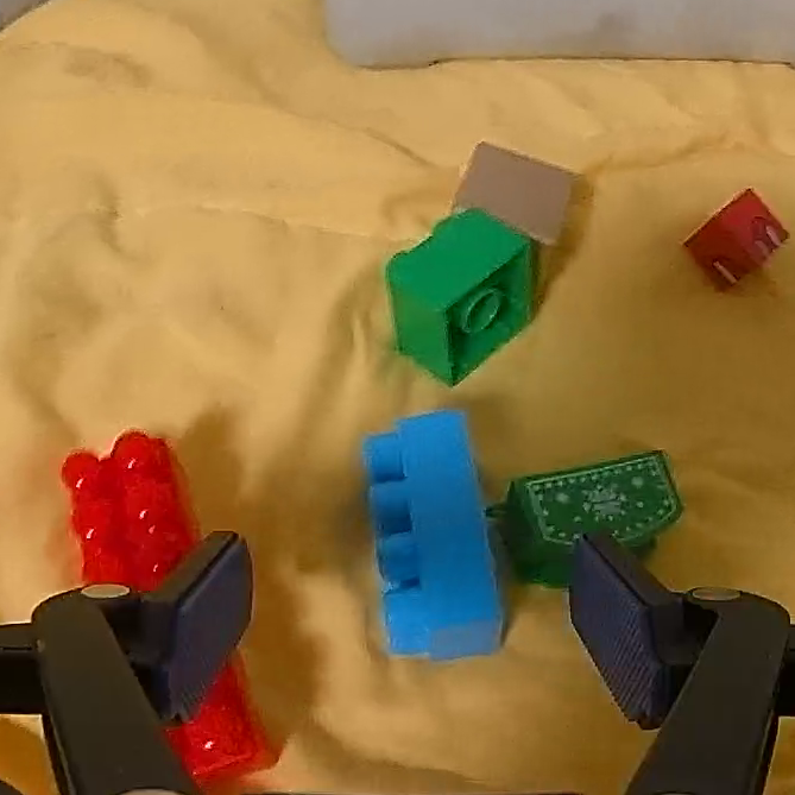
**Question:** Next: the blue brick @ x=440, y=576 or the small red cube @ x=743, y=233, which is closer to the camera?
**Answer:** I'd say the blue brick.

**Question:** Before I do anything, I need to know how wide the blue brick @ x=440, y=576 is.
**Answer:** Just about 0.9 in.

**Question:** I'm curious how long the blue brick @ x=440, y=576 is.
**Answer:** Around 2.0 in, longest side.

